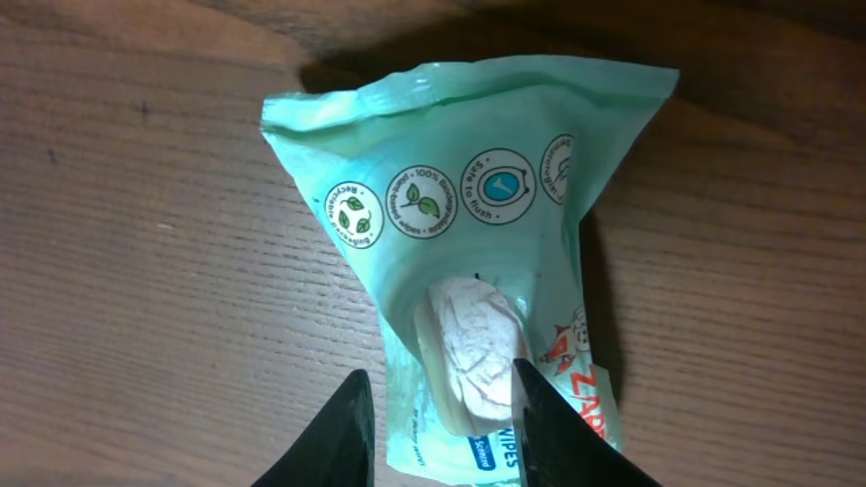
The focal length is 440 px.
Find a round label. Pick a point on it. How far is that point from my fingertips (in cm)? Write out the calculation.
Where the fingertips would meet: at (428, 402), depth ≈ 9.5 cm
Round label: at (422, 194), depth ≈ 8.8 cm
Forward = object depth - fingertip depth = 8.8 - 9.5 = -0.7 cm
Right of the fingertips ≈ -0.1 cm
Down from the fingertips ≈ -4.4 cm
Total distance = √(forward² + right² + down²) = √((-0.7)² + (-0.1)² + (-4.4)²) = 4.5 cm
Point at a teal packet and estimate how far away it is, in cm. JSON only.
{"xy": [452, 161], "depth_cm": 8.5}
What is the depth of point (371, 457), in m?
0.091
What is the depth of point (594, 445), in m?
0.060
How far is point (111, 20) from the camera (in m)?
0.112
